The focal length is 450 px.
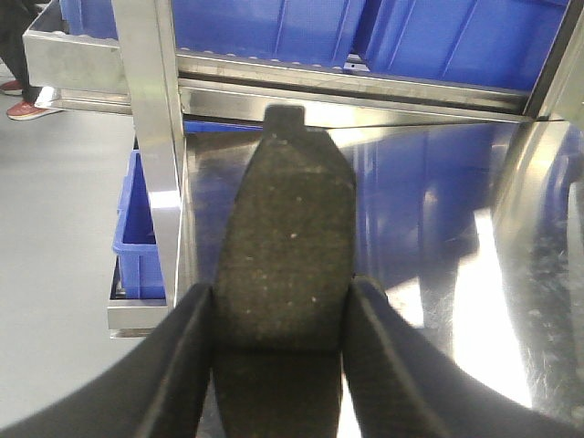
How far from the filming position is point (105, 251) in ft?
4.45

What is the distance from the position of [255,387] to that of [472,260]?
15.86 inches

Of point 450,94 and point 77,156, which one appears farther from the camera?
point 77,156

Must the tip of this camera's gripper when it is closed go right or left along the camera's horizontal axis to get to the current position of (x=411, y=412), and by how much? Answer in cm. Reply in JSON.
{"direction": "right", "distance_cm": 2.0}

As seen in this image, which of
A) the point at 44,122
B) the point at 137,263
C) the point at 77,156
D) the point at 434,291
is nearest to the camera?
the point at 434,291

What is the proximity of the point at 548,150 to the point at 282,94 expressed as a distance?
1.298 feet

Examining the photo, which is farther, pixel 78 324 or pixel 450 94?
pixel 78 324

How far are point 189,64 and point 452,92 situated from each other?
16.22 inches

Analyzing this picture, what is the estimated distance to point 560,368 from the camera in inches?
14.51

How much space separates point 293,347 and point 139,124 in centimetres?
54.7

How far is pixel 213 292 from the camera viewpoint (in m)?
0.11

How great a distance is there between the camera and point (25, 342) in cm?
110.0

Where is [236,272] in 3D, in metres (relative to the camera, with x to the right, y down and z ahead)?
(-0.011, 0.018, 0.110)

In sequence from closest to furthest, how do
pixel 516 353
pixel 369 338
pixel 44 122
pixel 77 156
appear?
pixel 369 338
pixel 516 353
pixel 77 156
pixel 44 122

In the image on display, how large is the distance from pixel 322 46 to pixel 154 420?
0.74m

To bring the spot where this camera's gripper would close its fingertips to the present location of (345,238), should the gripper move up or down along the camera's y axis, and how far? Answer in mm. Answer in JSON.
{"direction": "up", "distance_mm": 20}

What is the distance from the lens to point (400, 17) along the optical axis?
687 millimetres

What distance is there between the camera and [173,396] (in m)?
0.07

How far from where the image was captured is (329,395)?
0.12 metres

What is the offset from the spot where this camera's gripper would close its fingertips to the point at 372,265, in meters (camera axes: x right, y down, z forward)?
(0.091, 0.036, 0.327)

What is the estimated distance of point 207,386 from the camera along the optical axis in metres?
0.11

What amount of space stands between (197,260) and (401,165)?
312 mm

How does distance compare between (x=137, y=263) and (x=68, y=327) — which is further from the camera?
(x=68, y=327)

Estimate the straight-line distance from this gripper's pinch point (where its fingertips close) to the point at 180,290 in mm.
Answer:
314

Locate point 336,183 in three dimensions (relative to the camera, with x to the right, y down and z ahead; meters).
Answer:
(0.013, -0.004, 0.109)

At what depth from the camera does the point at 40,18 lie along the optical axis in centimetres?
63.3

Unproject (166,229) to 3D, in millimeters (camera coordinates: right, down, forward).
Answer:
(-184, 49, 727)
